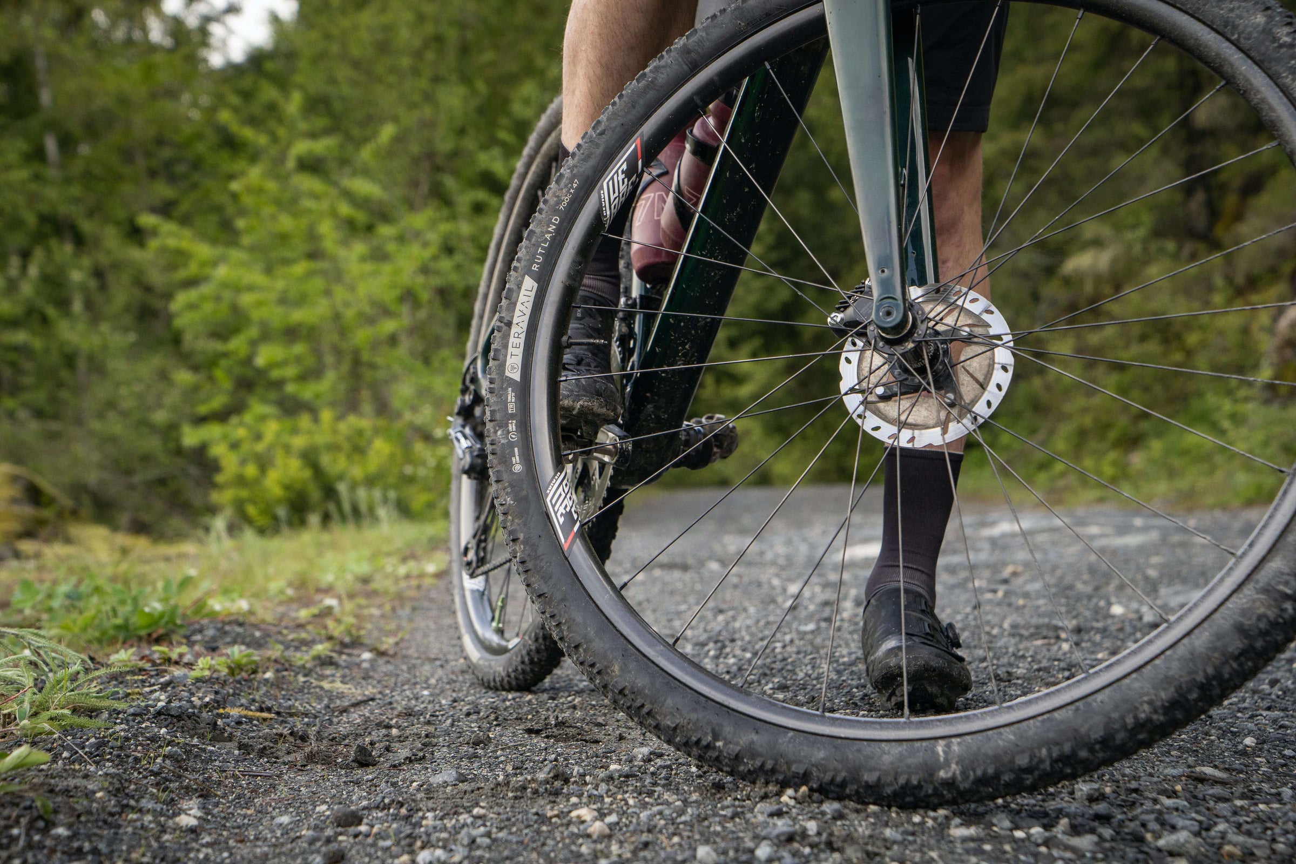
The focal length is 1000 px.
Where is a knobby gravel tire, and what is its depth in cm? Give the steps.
Location: (490, 294)
Endpoints: (495, 688), (552, 102)
Apparent size = √((552 - 495)² + (688 - 102)²) = 589 px
Real size ≈ 74.2 cm
Distance = focal length × real size / apparent size = 1000 × 74.2 / 589 = 126.0 cm
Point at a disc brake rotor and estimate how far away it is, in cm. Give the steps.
Location: (959, 381)
Endpoints: (859, 423), (1007, 324)
Apparent size = √((1007 - 859)² + (423 - 324)²) = 178 px
Real size ≈ 15.2 cm
Distance = focal length × real size / apparent size = 1000 × 15.2 / 178 = 85.4 cm
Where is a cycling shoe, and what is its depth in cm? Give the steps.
Location: (912, 653)
Endpoints: (876, 592), (947, 710)
Apparent size = √((947 - 876)² + (710 - 592)²) = 138 px
Real size ≈ 11.9 cm
Distance = focal length × real size / apparent size = 1000 × 11.9 / 138 = 86.2 cm
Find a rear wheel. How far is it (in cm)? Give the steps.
Location: (474, 514)
Endpoints: (485, 686), (558, 100)
Apparent size = √((558 - 485)² + (686 - 100)²) = 591 px
Real size ≈ 75.1 cm
Distance = focal length × real size / apparent size = 1000 × 75.1 / 591 = 127.1 cm
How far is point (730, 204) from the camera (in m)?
0.965
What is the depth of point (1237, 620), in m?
0.649
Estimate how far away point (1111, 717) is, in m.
0.666
